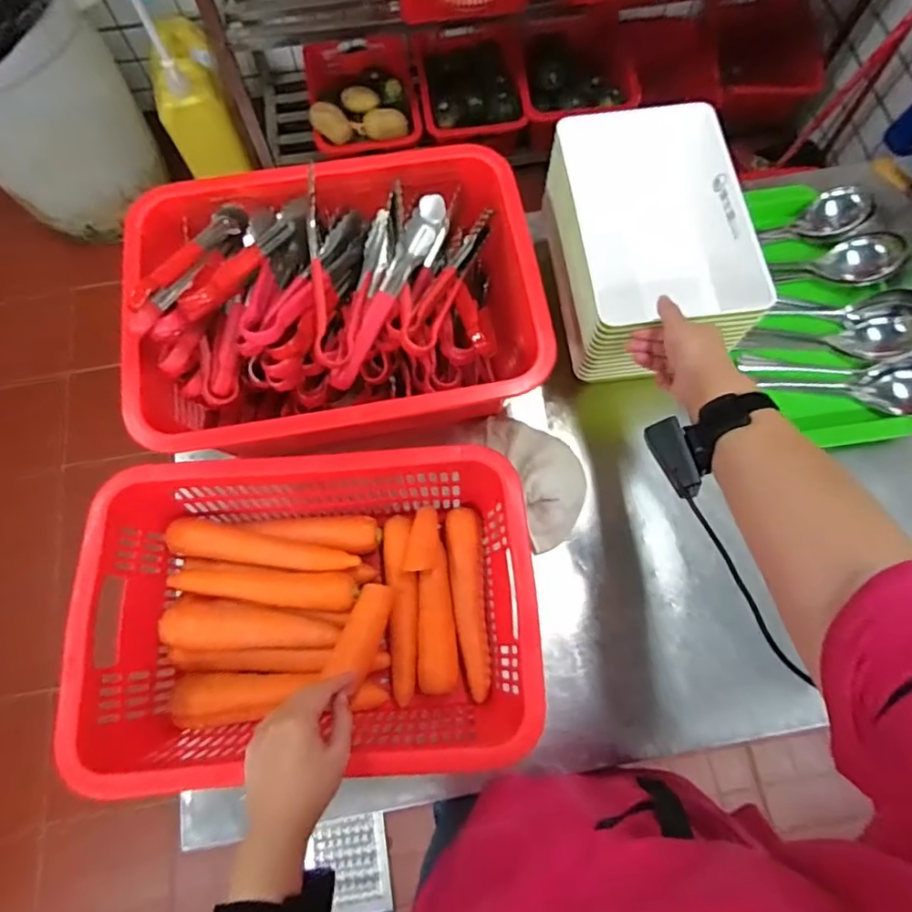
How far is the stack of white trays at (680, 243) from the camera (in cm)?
68.7
